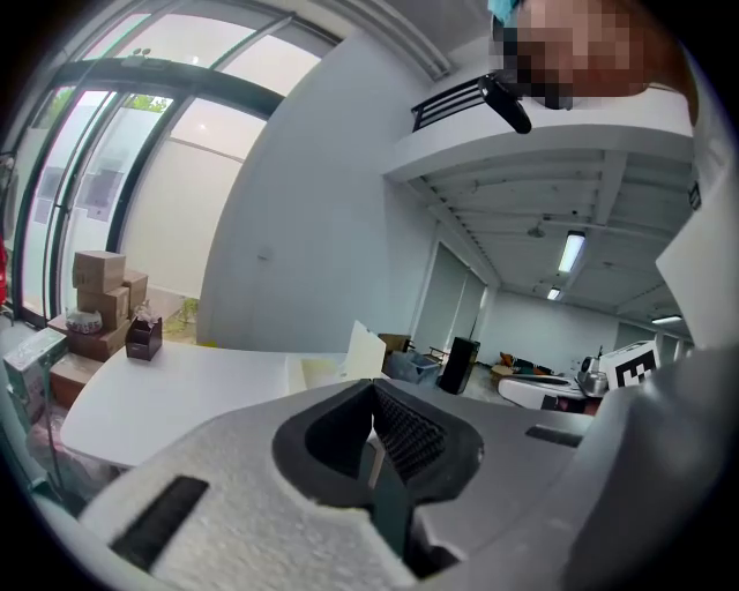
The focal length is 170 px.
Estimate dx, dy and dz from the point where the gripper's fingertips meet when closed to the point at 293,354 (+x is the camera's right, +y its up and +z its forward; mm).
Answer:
(-413, -268, 742)

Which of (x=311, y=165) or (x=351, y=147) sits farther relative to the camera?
(x=351, y=147)

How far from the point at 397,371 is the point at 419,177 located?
2340mm

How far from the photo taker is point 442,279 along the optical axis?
9.914ft

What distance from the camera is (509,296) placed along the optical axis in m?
4.607

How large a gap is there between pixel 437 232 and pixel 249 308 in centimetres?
248.1

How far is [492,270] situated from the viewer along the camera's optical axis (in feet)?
13.623

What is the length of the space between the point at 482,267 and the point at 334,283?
12.592ft

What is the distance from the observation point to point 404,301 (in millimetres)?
2194

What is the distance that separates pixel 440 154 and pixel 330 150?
94.7 centimetres

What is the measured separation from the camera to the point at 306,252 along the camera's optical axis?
134.0cm

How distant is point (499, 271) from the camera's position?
422.9 centimetres

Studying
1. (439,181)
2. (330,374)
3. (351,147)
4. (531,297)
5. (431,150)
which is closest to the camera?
(330,374)

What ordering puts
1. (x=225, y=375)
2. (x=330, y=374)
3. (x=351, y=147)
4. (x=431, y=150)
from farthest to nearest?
1. (x=351, y=147)
2. (x=431, y=150)
3. (x=330, y=374)
4. (x=225, y=375)

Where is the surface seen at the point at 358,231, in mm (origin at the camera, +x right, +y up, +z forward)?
(-114, 602, 1605)

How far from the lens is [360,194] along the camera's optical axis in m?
1.544

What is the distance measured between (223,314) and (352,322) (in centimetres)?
113.3

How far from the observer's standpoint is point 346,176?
142.1cm

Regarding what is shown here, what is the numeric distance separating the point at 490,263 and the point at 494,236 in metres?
1.590

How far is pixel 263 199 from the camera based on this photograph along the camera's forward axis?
106.1cm

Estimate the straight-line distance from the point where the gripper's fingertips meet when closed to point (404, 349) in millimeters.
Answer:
2261

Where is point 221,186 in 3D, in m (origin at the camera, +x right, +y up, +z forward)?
(-1.236, 0.897, 1.039)

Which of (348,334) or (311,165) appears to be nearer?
(311,165)

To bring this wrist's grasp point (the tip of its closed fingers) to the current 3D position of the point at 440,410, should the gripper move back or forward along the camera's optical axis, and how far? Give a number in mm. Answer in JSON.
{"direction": "back", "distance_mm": 44}

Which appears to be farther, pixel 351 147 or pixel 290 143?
pixel 351 147

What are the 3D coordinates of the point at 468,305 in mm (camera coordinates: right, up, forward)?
(2495, -280, 4113)

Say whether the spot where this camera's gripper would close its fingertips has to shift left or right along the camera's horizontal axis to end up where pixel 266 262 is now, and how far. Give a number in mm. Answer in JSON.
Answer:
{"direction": "left", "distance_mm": 775}
